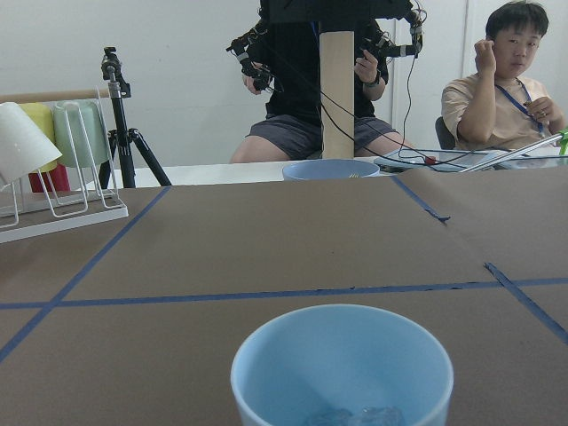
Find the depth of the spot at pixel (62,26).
2316 mm from the camera.
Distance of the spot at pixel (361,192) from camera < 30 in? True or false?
True
